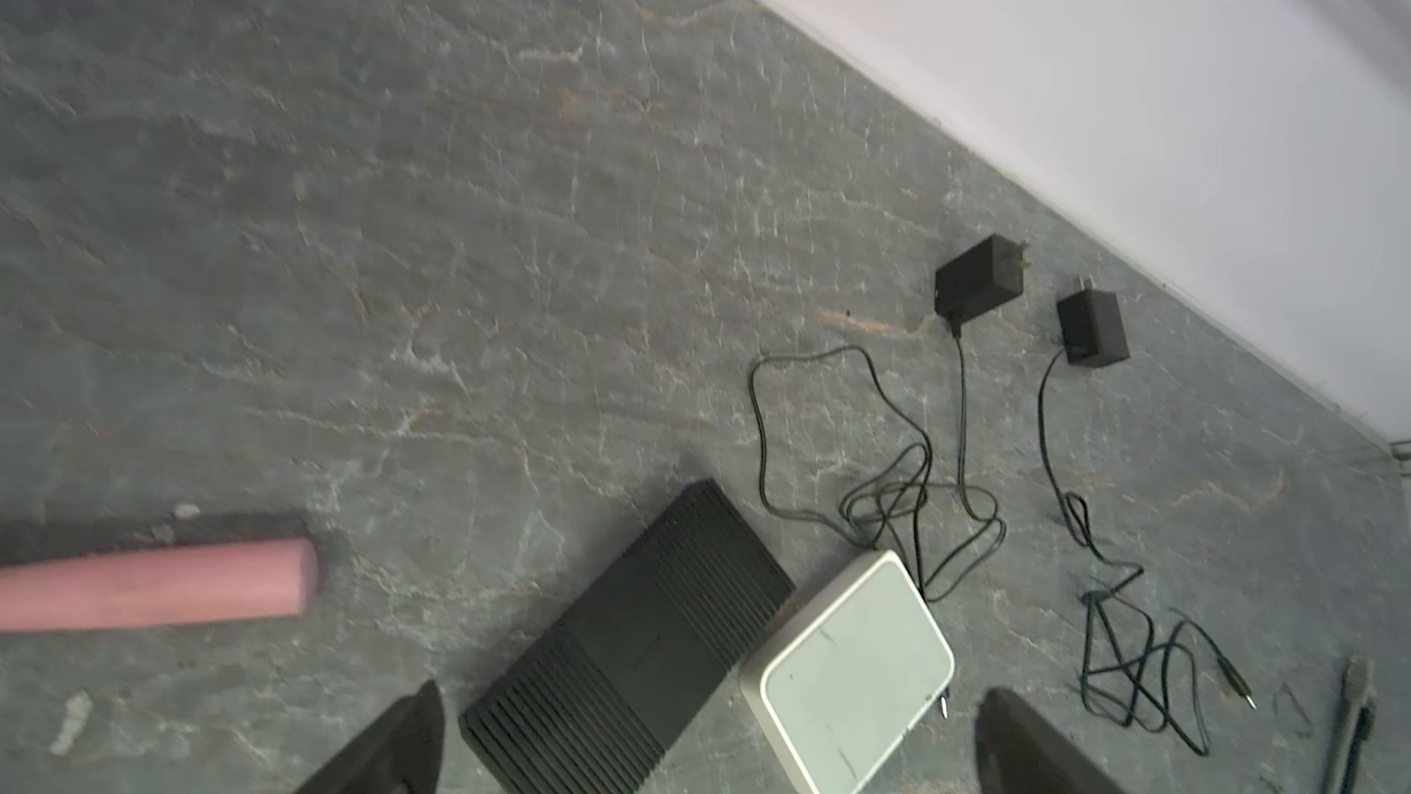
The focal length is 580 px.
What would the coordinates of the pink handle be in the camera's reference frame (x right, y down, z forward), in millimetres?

-163, 58, 198

